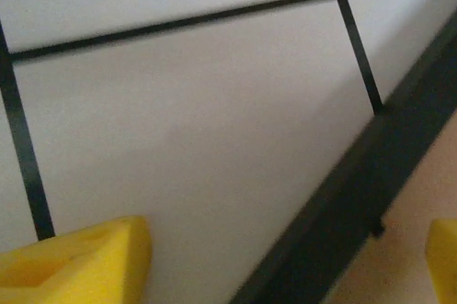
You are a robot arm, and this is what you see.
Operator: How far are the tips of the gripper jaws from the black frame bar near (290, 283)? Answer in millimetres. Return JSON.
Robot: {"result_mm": 13}
